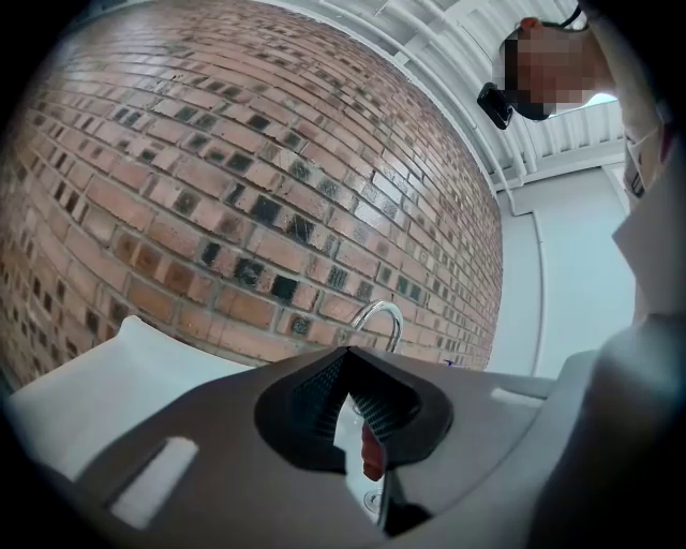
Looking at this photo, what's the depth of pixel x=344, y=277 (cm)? approximately 36.5cm
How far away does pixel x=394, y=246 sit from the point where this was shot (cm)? approximately 44.2cm
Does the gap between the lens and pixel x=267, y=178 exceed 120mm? yes
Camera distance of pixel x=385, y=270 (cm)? approximately 42.3cm
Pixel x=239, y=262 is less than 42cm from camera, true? yes
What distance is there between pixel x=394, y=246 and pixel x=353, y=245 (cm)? approximately 13.9cm
